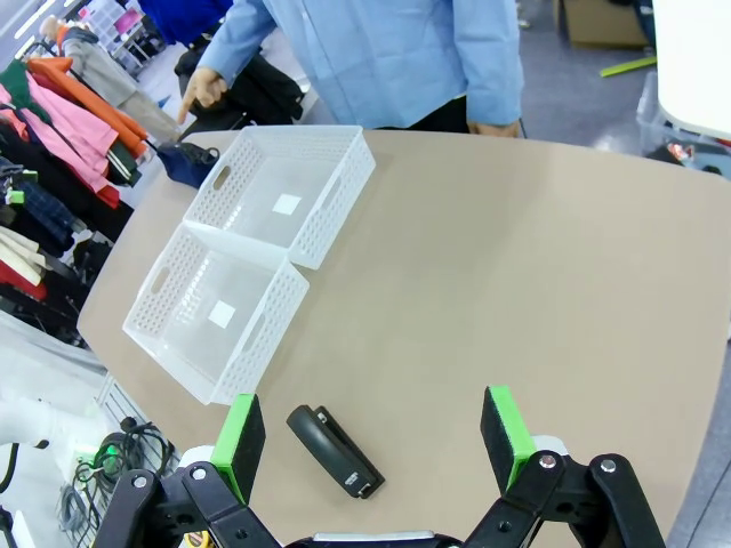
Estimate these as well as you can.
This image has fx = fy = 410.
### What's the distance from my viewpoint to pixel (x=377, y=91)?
63cm.

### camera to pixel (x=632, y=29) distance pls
147cm.

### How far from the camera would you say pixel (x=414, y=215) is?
54cm.

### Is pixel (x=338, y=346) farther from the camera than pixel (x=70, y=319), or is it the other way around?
Pixel (x=70, y=319).

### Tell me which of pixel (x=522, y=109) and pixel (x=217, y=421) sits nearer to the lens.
Pixel (x=217, y=421).

